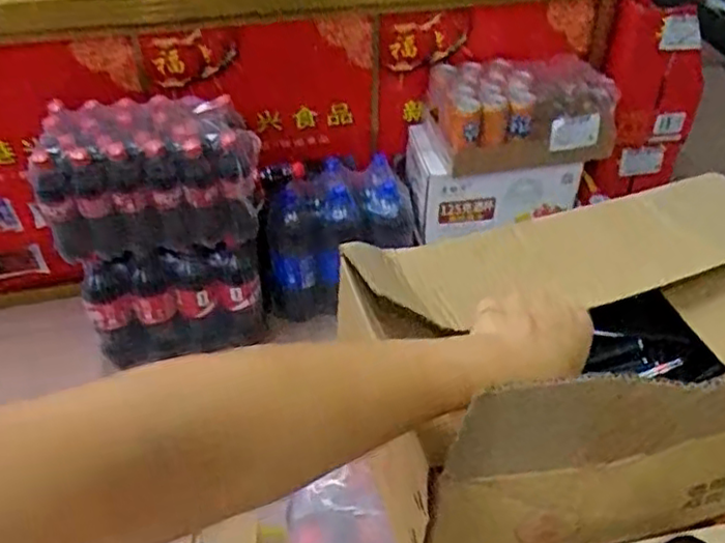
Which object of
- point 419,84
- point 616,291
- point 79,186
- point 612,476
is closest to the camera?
point 612,476

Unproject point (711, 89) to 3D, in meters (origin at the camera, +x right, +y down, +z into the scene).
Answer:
(0.993, -0.518, 1.982)

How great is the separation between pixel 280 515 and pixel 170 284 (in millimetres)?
627

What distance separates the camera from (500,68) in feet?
4.352

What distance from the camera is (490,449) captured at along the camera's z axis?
351 mm

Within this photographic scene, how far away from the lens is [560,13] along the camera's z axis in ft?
4.438

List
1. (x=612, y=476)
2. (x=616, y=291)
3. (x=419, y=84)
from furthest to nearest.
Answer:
1. (x=419, y=84)
2. (x=616, y=291)
3. (x=612, y=476)

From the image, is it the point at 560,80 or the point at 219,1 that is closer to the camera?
the point at 219,1

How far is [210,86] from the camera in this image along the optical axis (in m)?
1.295

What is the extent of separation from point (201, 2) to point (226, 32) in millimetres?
117

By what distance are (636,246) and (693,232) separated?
0.047 metres

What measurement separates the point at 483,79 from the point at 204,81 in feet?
1.710

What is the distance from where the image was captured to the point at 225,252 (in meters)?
1.301

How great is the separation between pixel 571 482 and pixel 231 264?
102.7 cm

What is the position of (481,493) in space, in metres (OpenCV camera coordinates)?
(0.067, 0.125, 0.393)

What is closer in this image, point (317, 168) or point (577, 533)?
point (577, 533)

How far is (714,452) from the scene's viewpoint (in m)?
0.410

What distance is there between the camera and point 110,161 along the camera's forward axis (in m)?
1.105

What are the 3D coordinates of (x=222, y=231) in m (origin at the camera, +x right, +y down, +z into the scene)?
(-0.252, -0.072, 1.249)

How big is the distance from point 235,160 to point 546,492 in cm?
89.6

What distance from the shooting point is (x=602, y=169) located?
1491mm

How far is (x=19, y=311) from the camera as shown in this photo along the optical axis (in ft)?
4.890

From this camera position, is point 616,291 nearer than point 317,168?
Yes
